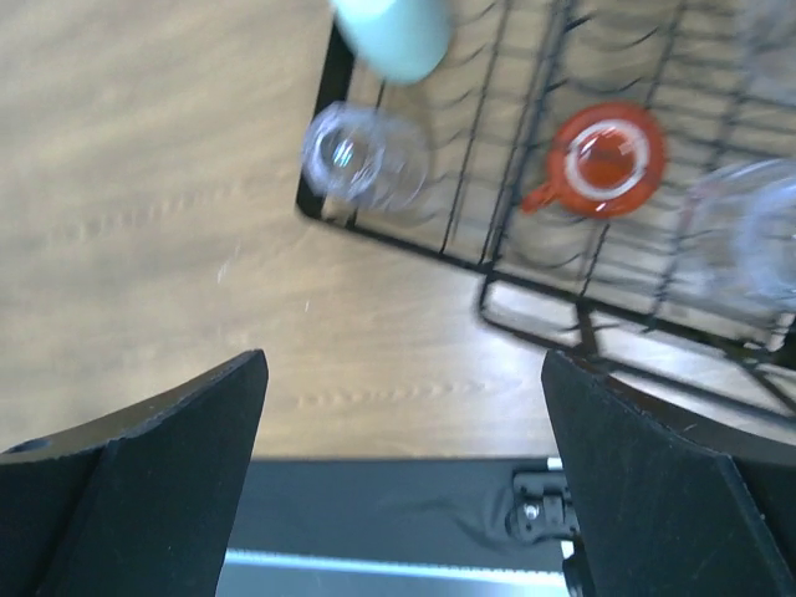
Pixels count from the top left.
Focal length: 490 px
[INFO] lateral correction for the mug seen at (603, 162): right
[INFO] camera range to the mug seen at (603, 162) (m): 0.33
